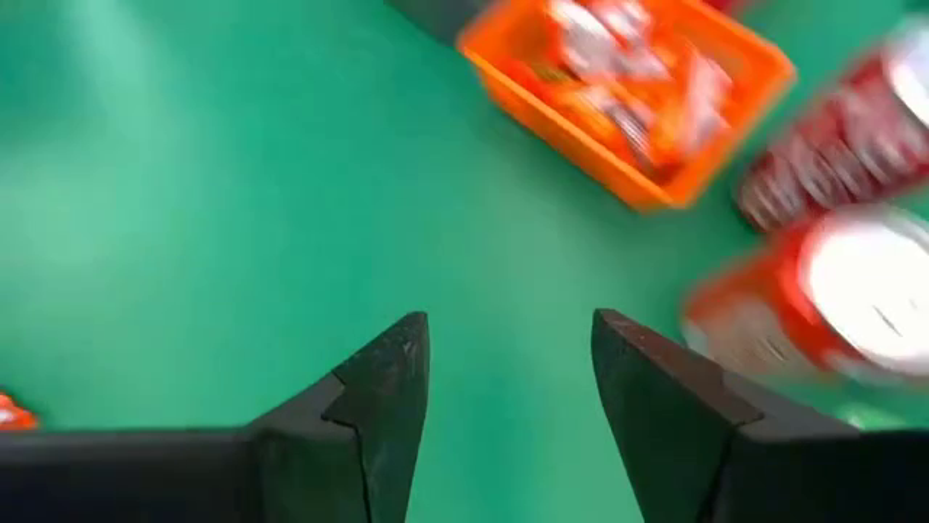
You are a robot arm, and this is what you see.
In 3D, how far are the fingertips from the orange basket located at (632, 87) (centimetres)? 24.2 cm
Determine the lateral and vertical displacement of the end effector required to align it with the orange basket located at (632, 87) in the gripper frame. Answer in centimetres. 9.5 cm to the right / 5.3 cm up
